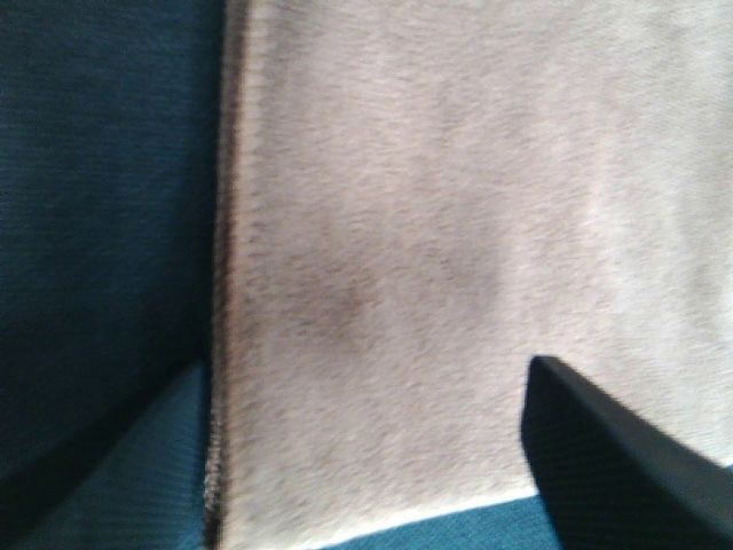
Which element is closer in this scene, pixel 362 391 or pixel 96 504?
pixel 96 504

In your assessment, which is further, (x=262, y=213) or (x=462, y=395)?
(x=462, y=395)

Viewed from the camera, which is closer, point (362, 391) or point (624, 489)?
point (624, 489)

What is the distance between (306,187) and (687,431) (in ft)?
0.530

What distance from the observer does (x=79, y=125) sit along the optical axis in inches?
3.82

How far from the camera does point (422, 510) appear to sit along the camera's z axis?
0.146m

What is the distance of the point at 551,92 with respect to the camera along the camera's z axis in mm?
140

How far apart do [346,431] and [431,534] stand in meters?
0.042

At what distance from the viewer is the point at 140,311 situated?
107mm

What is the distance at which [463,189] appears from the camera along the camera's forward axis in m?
0.134

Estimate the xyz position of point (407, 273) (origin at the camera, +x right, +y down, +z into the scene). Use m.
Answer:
(0.010, 0.005, 0.131)

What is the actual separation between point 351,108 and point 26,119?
0.191 ft

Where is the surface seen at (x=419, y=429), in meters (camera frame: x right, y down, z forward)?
(0.014, 0.045, 0.142)

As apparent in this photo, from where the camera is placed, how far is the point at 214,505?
0.121 m

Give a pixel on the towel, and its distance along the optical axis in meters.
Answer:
(400, 251), 0.129 meters

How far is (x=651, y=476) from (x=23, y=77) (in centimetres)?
11.1

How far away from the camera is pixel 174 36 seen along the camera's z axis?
0.333 ft

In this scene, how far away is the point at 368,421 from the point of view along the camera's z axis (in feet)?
0.441
